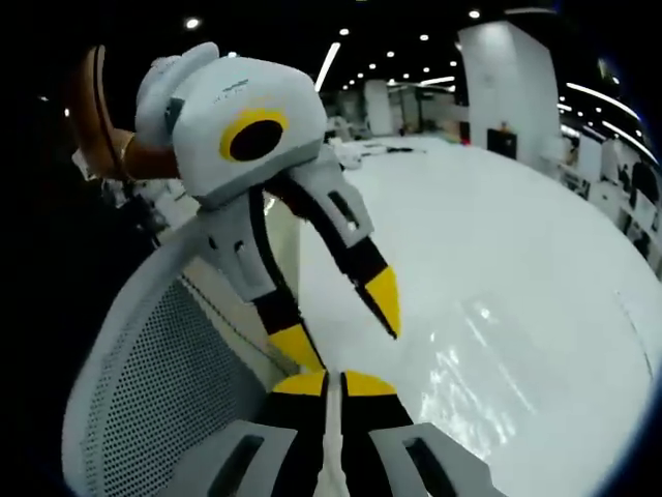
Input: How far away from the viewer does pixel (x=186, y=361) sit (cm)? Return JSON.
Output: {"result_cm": 15.0}
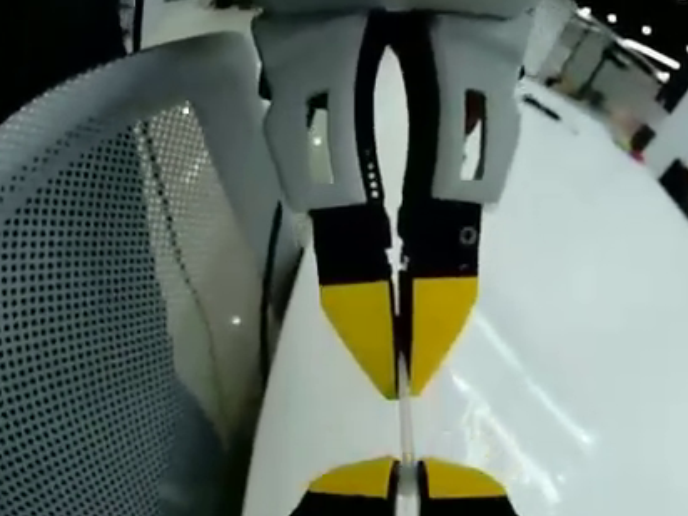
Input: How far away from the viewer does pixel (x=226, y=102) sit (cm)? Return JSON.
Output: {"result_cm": 19.3}
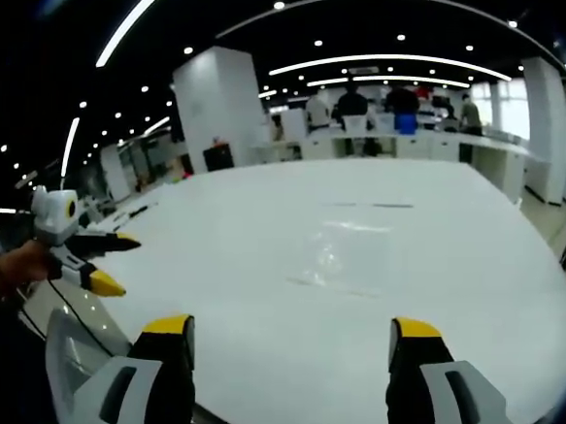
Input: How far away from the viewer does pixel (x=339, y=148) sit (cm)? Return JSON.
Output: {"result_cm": 276.0}
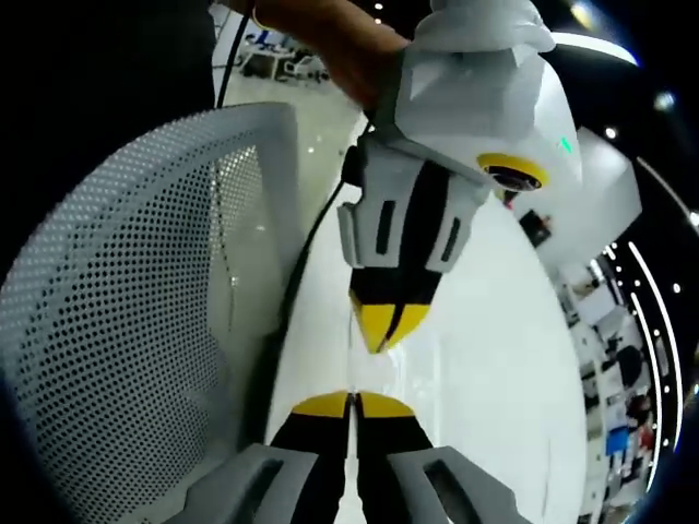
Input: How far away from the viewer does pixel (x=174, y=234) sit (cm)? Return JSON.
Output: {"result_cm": 10.9}
